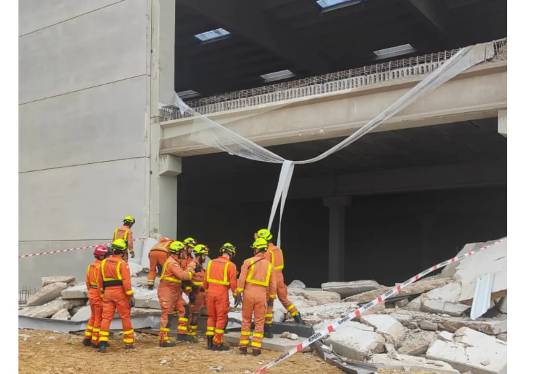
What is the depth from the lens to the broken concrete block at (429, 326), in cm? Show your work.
Edges: (418, 324), (438, 327)
Physical size across the line of sight ~ 32.0 cm
Apparent size = sqrt((438 - 418)**2 + (327 - 324)**2) = 20 px
Focal length ~ 510 px
Depth = focal length * physical size / apparent size = 510 * 32.0 / 20 = 816.0 cm
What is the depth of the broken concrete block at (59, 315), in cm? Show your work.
Edges: (52, 315), (71, 317)
Physical size across the line of sight ~ 38.5 cm
Apparent size = sqrt((71 - 52)**2 + (317 - 315)**2) = 19 px
Depth = focal length * physical size / apparent size = 510 * 38.5 / 19 = 1033.4 cm
